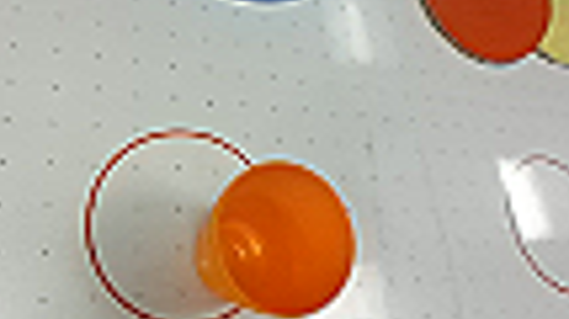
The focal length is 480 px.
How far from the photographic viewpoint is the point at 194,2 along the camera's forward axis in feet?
1.199

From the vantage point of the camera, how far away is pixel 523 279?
423mm

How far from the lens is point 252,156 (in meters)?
0.346

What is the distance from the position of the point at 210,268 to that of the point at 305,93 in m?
0.182

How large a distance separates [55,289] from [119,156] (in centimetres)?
8.7

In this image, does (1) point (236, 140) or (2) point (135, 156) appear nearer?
(2) point (135, 156)

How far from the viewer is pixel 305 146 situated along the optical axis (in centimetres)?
37.1

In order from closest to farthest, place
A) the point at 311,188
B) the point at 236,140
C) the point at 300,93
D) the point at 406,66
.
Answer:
the point at 311,188, the point at 236,140, the point at 300,93, the point at 406,66

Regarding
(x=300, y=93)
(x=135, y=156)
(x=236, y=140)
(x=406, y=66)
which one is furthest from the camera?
(x=406, y=66)

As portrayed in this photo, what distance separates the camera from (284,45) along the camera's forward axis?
39.1 cm

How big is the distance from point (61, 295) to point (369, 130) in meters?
0.259

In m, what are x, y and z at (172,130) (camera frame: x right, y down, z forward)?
(-0.076, -0.020, 0.325)

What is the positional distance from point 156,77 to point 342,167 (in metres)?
0.157

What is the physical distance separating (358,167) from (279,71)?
9.9 cm

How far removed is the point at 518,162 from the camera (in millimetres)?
468

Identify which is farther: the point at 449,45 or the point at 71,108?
the point at 449,45

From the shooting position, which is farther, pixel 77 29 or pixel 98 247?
pixel 77 29

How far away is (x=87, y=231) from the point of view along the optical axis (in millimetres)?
281

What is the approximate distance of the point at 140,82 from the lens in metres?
0.325

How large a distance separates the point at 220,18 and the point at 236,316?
0.220 meters

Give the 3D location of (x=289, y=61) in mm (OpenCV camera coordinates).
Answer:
(4, -80, 389)

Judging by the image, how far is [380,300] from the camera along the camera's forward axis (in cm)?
35.7

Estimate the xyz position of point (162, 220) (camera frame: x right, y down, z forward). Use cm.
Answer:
(-7.7, 3.9, 30.2)
